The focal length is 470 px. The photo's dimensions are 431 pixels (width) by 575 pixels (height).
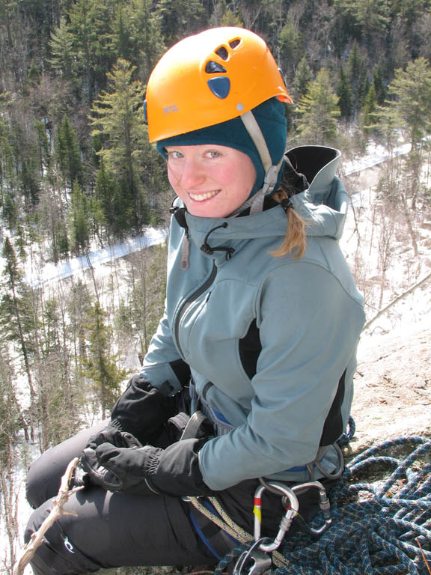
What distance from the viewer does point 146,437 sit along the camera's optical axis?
231 cm

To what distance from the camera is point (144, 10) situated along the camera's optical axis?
4131cm

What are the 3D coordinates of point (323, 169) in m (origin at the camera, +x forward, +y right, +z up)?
(1.86, 0.43, 0.47)

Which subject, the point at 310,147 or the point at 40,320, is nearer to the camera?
the point at 310,147

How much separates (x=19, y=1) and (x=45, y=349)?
143ft

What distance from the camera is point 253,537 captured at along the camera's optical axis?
1896mm

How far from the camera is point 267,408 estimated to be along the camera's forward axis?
1640 millimetres

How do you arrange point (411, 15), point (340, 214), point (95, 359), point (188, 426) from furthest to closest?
1. point (411, 15)
2. point (95, 359)
3. point (188, 426)
4. point (340, 214)

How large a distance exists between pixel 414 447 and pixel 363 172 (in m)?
35.9

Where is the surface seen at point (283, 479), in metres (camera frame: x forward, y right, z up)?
(1.91, 0.28, -0.78)

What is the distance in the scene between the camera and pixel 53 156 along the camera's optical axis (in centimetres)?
4022

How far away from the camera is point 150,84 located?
6.37 ft

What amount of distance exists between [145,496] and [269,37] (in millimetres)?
60224

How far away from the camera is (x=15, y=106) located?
143ft

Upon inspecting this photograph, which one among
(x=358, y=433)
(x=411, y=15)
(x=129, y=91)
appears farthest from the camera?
(x=411, y=15)

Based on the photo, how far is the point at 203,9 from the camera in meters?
51.3

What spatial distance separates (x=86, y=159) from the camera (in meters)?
42.4

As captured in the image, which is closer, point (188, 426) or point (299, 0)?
point (188, 426)

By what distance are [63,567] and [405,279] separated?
20.4m

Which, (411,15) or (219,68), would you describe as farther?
(411,15)

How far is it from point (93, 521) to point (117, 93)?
114 ft

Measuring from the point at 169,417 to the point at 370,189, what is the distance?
32735mm

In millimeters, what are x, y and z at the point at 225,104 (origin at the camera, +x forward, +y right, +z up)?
(1659, 36, 650)
